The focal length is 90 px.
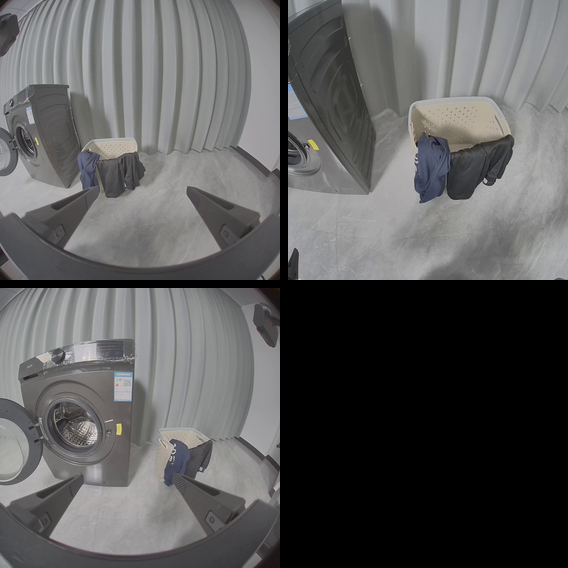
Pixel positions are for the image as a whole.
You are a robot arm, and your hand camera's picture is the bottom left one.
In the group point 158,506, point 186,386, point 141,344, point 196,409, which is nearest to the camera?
point 158,506

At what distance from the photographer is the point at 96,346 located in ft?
0.812

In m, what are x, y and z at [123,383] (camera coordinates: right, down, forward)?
(-0.056, -0.165, 0.325)

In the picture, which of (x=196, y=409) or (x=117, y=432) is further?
(x=196, y=409)

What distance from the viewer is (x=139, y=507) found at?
497 millimetres

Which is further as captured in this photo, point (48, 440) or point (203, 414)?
point (203, 414)

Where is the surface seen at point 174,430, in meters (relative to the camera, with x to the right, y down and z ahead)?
(0.302, 0.020, 0.808)

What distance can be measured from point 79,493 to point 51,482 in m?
0.284

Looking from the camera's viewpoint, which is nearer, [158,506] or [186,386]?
[158,506]

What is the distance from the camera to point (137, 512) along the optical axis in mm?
467

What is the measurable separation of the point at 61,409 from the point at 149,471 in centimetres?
89.4

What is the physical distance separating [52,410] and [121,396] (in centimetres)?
35.7

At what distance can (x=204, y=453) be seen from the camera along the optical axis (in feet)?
2.012

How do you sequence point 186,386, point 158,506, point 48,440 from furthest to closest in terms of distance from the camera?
point 186,386, point 158,506, point 48,440

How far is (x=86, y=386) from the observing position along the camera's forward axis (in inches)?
12.19

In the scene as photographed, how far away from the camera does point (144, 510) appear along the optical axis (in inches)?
19.03

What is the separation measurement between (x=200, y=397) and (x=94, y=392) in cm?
119.9

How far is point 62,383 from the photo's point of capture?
0.284 metres

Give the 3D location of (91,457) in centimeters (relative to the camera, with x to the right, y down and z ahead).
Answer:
(-25.6, 16.1, 45.6)

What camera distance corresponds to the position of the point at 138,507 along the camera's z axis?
1.641 ft

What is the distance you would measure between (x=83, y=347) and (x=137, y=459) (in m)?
0.922

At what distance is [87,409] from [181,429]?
2.477 feet

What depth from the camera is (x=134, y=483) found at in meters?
0.668
